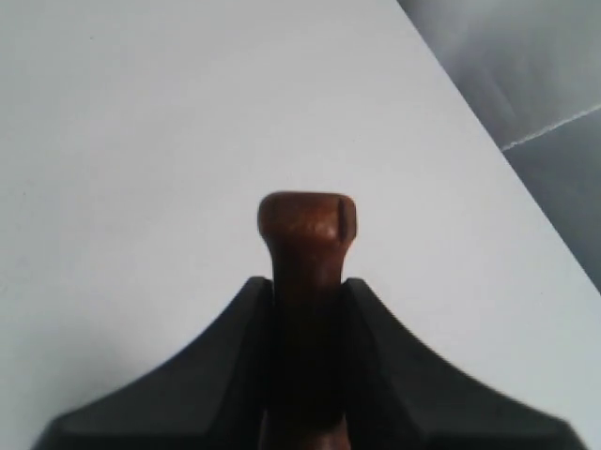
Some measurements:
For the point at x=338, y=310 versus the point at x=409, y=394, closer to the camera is the point at x=409, y=394.
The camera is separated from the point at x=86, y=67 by four hundred thirty-seven millimetres.
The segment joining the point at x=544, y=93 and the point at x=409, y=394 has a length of five hundred seventy-five millimetres.
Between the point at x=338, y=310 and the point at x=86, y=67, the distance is four hundred twenty-eight millimetres.
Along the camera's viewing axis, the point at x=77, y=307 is three hundred seventy-five millimetres out.
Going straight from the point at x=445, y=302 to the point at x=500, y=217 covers one hundred twenty-one millimetres.
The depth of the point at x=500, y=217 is five hundred ten millimetres.
